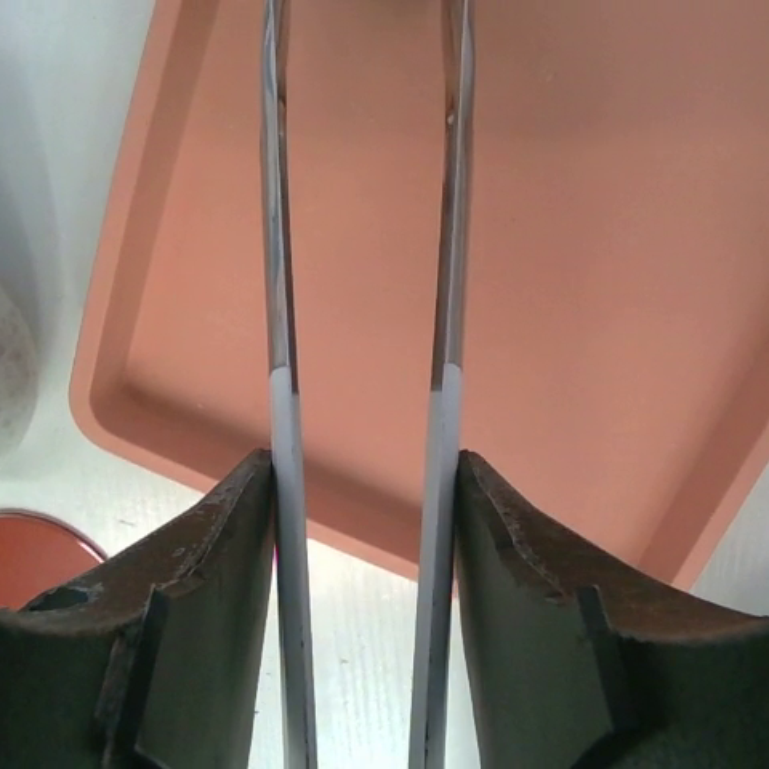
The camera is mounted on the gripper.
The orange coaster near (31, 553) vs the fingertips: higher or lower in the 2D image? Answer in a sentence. The orange coaster near (31, 553) is lower in the 2D image.
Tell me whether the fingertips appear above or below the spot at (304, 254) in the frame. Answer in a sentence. In the frame, the fingertips are below the spot at (304, 254).
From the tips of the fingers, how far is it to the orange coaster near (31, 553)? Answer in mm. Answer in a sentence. The gap from the gripper tips to the orange coaster near (31, 553) is around 211 millimeters.
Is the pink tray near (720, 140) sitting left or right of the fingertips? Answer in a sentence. Measured against the claw, the pink tray near (720, 140) lies right.
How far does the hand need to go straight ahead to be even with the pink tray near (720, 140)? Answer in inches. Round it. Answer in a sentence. The along-axis distance from the fingertips to the pink tray near (720, 140) works out to 5 inches.
